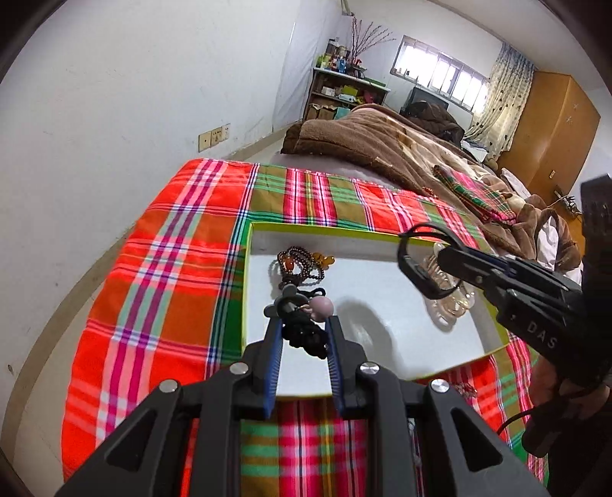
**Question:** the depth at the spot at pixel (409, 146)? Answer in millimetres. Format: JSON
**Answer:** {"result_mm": 748}

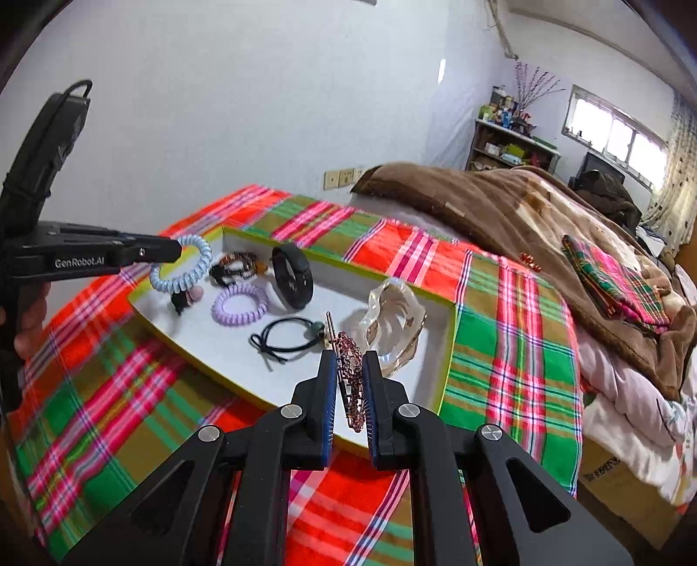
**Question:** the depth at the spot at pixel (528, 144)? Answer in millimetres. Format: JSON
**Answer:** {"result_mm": 1585}

